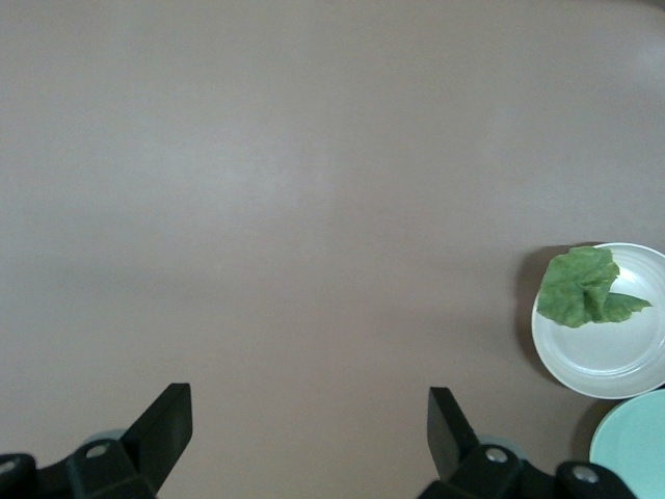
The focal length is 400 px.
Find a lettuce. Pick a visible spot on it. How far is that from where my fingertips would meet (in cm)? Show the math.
Where the fingertips would meet: at (310, 406), depth ≈ 16.4 cm
Lettuce: at (582, 290), depth ≈ 50.2 cm
Forward = object depth - fingertip depth = 50.2 - 16.4 = 33.8 cm
Right of the fingertips ≈ 32.0 cm
Down from the fingertips ≈ -1.6 cm
Total distance = √(forward² + right² + down²) = √(33.8² + 32.0² + (-1.6)²) = 46.6 cm
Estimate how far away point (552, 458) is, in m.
0.540
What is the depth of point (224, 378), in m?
0.571
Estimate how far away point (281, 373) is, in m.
0.563
